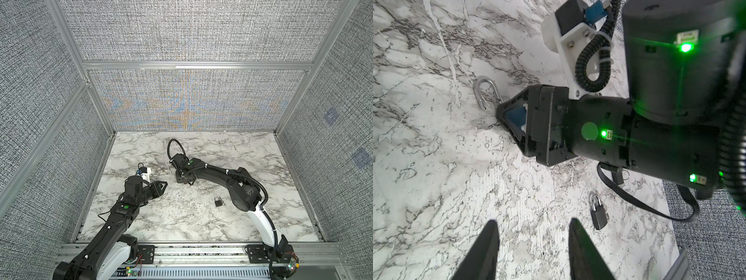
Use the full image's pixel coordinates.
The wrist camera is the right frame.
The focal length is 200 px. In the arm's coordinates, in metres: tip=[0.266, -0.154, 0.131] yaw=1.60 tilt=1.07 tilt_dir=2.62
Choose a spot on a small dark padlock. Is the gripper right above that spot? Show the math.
Small dark padlock: pixel (598, 213)
Going straight down, the gripper lands at: (432, 218)
Error right in the picture ≈ 0.270 m
Error up in the picture ≈ -0.004 m
Picture right, in the arm's axes = (cos(yaw), sin(yaw)) = (cos(1.60), sin(1.60)) = (-0.029, 1.000)
Picture up, in the arm's axes = (-sin(yaw), cos(yaw)) = (-1.000, -0.029)
Move = error right × picture right + error up × picture up = 0.270 × (-0.029, 1.000) + (-0.004) × (-1.000, -0.029) = (-0.004, 0.270) m
Target = tip + move = (0.266, -0.154) + (-0.004, 0.270) = (0.262, 0.116) m
Length of the move = √((-0.004)² + 0.270²) = 0.270 m
Lined up (within 0.02 m)? 0.270 ≥ 0.02, so no
